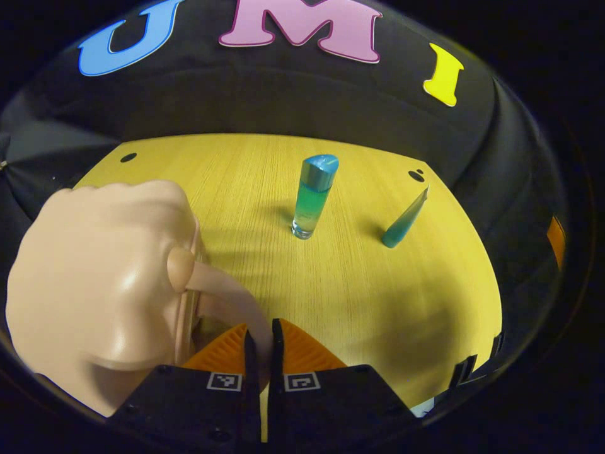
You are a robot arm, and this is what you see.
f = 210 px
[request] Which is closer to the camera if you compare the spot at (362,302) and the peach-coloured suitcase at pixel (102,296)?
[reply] peach-coloured suitcase at pixel (102,296)
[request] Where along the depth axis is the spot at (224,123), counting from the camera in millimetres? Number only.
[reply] 472
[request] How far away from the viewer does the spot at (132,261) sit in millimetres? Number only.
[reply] 92
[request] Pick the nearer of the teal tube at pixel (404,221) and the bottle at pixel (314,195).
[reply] bottle
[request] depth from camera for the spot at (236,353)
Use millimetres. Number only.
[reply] 86
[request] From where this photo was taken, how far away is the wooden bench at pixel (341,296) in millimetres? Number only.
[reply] 266
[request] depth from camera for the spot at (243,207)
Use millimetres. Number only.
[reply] 349
